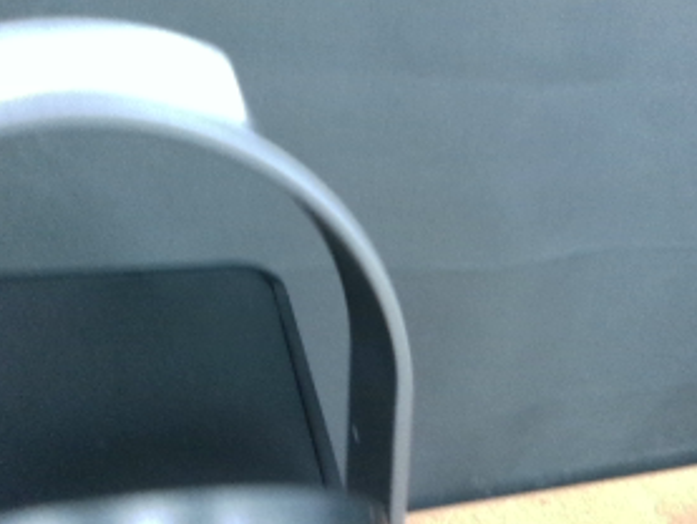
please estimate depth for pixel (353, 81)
About 0.456 m.
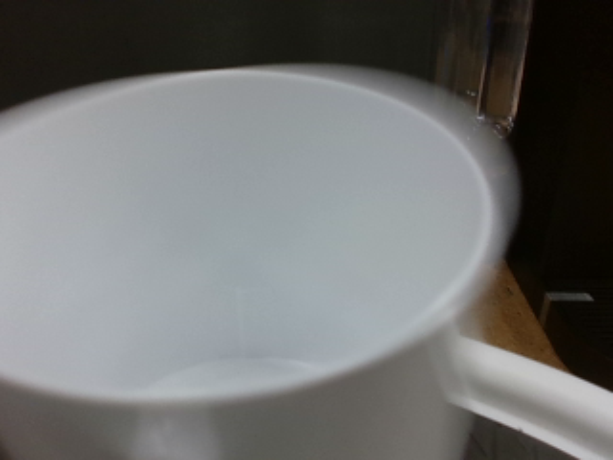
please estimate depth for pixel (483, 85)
About 0.423 m.
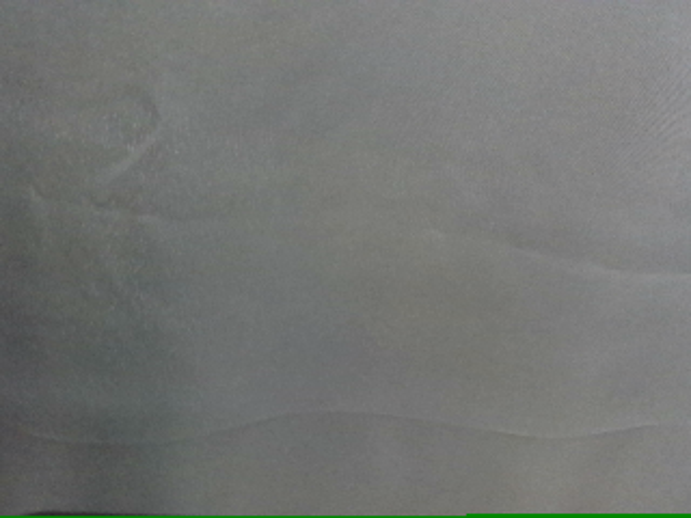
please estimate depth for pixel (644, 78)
About 0.344 m.
